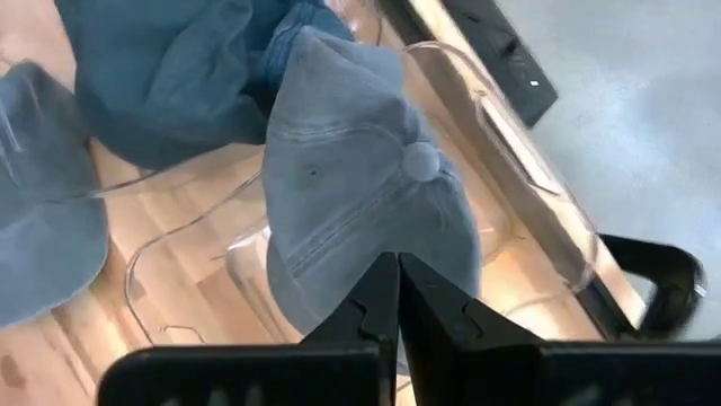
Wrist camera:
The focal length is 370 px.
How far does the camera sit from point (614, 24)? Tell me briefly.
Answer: Point (614, 24) sits about 110.1 centimeters away.
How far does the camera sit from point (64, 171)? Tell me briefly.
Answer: Point (64, 171) sits about 31.2 centimeters away.
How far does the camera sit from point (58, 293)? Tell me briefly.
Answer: Point (58, 293) sits about 29.8 centimeters away.
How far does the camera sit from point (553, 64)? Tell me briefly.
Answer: Point (553, 64) sits about 110.8 centimeters away.
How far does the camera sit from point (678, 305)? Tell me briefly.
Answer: Point (678, 305) sits about 26.8 centimeters away.
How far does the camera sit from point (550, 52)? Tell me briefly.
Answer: Point (550, 52) sits about 110.9 centimeters away.
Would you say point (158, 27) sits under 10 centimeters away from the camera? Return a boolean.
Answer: False
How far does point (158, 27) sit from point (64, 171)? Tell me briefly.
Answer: The distance is about 19.0 centimeters.
